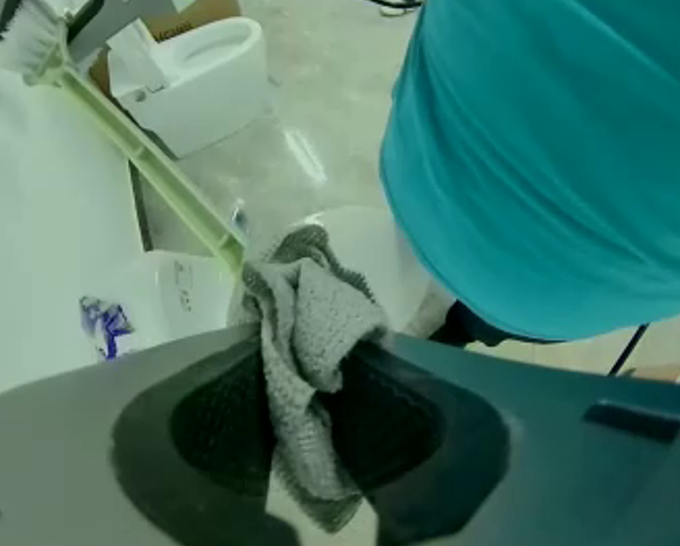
Can you see the white toilet? Return a boolean.
True
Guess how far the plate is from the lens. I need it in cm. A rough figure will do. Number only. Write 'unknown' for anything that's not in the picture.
unknown
